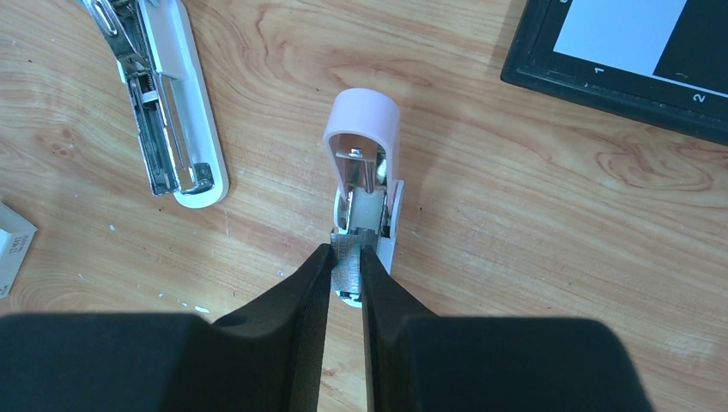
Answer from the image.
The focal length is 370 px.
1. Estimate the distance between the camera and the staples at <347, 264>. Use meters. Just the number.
0.146
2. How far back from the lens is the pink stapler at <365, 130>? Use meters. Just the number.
0.105
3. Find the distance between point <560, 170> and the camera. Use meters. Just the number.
0.164
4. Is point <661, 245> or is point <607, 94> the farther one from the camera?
point <661, 245>
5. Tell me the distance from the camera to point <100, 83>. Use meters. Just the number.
0.198
